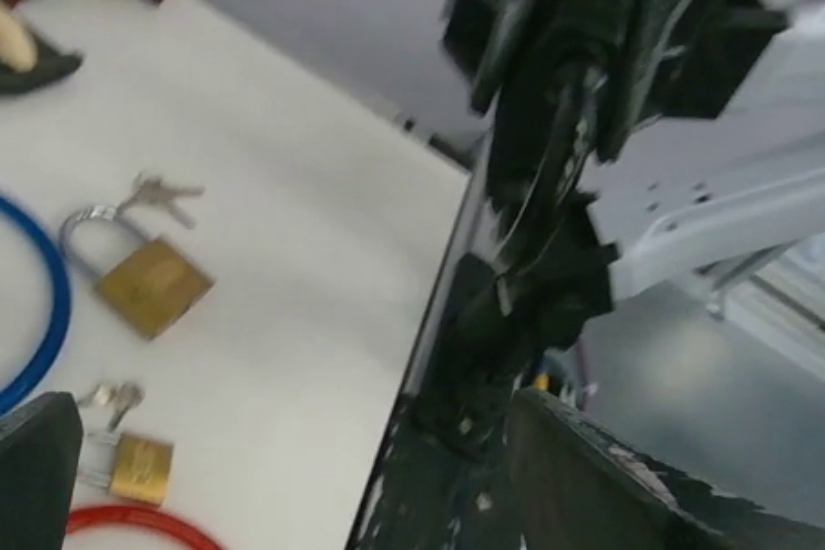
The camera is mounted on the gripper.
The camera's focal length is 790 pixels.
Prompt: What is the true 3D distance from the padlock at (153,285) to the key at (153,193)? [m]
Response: ~0.090 m

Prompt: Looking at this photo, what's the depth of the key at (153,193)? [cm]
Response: ~56.9 cm

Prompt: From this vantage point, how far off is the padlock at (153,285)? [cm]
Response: ~51.1 cm

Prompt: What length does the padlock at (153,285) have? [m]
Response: ~0.102 m

